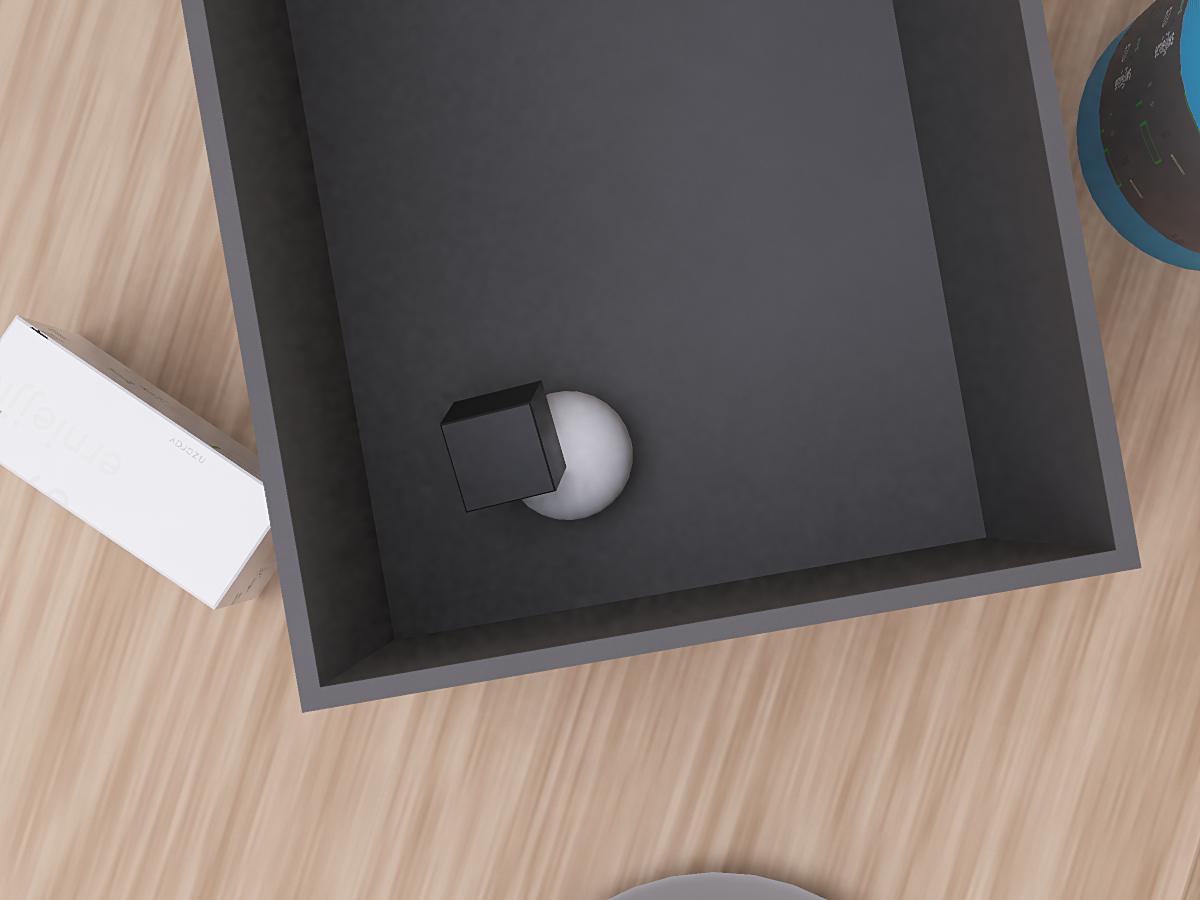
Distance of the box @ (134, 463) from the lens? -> Around 758mm.
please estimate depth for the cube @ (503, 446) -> Around 778mm.
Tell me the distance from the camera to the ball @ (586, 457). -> Around 808mm.
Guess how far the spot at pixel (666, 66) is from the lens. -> Around 849mm.
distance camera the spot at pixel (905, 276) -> Around 847mm.
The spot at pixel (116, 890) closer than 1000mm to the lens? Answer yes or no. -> Yes.
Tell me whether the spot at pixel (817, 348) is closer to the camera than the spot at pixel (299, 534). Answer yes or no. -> No.
